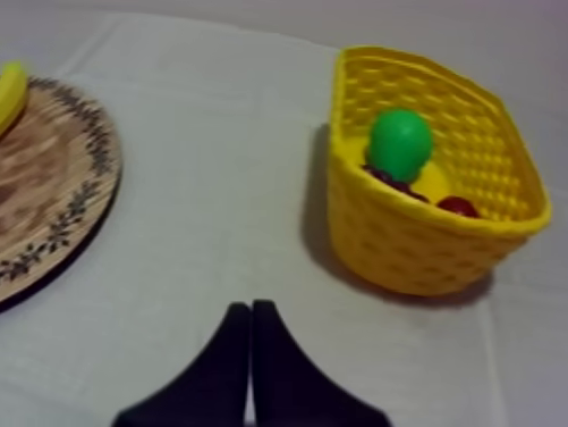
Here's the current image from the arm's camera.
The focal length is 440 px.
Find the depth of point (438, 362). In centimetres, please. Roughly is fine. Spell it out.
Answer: thirty centimetres
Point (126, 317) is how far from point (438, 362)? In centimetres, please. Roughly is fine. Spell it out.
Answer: twenty-two centimetres
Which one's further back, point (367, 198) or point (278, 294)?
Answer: point (278, 294)
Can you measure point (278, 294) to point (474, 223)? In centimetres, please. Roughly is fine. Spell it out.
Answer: fourteen centimetres
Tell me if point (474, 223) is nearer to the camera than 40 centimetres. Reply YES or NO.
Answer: YES
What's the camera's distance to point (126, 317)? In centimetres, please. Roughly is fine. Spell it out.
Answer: twenty-seven centimetres
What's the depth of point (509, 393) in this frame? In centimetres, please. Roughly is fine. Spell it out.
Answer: twenty-nine centimetres
